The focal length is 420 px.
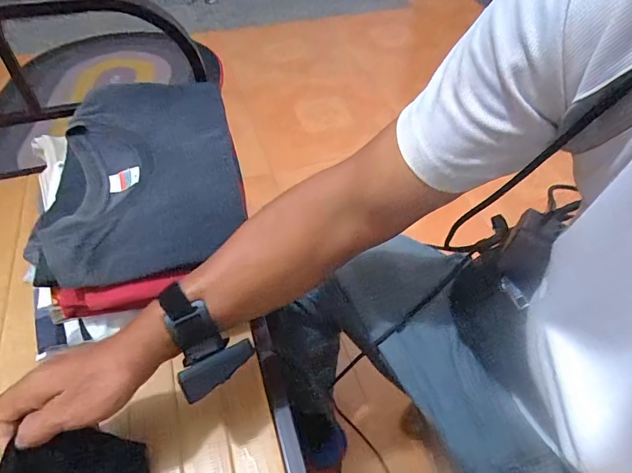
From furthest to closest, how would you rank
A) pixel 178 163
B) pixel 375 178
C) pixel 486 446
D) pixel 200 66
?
pixel 200 66 → pixel 178 163 → pixel 486 446 → pixel 375 178

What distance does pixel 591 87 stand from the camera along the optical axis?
0.226 metres

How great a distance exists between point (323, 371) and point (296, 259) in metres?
0.372

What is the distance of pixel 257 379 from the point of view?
19.35 inches

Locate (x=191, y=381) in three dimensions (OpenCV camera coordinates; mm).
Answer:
(-112, 130, 379)

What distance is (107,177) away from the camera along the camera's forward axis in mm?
561

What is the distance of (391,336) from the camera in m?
0.503

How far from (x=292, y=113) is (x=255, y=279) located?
154.3 cm

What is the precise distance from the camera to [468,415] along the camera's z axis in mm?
443

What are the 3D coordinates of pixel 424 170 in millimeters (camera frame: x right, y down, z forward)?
(80, -49, 309)

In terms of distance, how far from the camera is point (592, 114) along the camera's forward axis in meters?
0.235

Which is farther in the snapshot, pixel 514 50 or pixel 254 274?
pixel 254 274

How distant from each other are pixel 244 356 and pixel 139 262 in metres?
0.155

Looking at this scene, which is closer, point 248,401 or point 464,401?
point 464,401

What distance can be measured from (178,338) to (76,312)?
0.156 m

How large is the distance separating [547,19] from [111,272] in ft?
1.411

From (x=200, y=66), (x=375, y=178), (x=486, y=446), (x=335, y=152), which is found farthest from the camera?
(x=335, y=152)

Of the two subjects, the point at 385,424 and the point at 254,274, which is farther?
the point at 385,424

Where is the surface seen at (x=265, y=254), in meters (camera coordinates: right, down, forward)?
(-0.045, 0.016, 0.376)

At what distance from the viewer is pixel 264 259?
1.233 ft

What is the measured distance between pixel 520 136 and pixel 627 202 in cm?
7.5

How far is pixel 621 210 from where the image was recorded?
238mm

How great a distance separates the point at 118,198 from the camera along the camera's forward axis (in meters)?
0.532
